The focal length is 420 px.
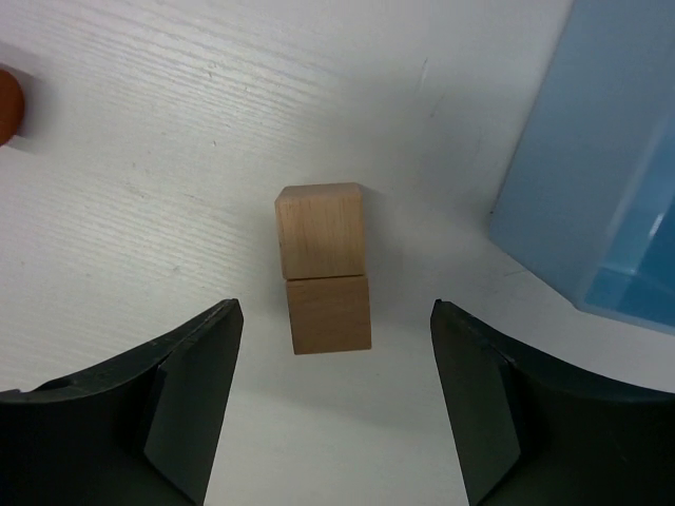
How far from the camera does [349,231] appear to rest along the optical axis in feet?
0.464

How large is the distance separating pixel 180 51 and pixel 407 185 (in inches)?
3.90

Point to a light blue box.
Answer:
[591, 179]

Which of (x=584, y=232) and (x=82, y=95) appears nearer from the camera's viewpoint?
(x=584, y=232)

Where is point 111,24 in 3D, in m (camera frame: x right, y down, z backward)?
(-0.080, -0.082, -0.148)

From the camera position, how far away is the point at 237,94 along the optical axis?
0.156 meters

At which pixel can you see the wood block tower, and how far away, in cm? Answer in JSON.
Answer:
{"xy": [322, 264], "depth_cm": 14.4}

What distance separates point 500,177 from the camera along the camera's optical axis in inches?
6.59

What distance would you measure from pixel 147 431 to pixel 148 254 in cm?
10.9

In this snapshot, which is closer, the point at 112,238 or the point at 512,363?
the point at 512,363

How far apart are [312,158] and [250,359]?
95 millimetres

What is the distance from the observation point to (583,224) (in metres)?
0.110

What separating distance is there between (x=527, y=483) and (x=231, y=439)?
16.1cm

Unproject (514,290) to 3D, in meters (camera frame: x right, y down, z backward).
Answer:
(0.079, 0.017, -0.182)

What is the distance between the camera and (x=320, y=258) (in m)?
0.144

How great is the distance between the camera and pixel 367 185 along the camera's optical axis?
0.167 m

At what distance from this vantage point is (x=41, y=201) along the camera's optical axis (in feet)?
0.546

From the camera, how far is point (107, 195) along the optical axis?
6.54 inches

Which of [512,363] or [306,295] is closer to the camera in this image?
[512,363]
